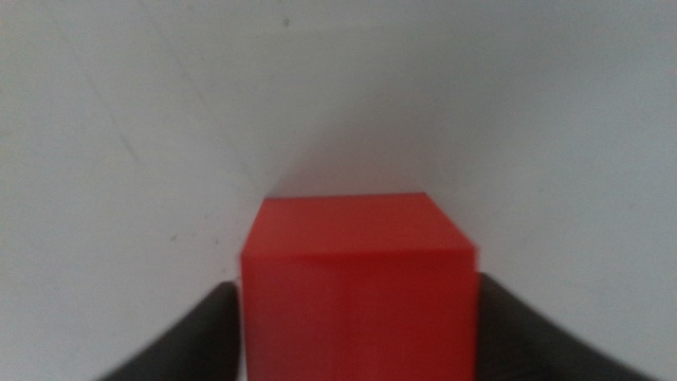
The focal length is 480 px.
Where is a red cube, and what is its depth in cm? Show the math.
Location: (361, 279)
Opposite edges: (242, 287), (477, 287)
Apparent span = 477 - 242 = 235 px
Real span: about 5.2 cm
Depth = focal length * real span / apparent span = 480 * 5.2 / 235 = 10.6 cm
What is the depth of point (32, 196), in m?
0.143
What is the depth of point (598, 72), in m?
0.141
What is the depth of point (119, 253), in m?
0.148
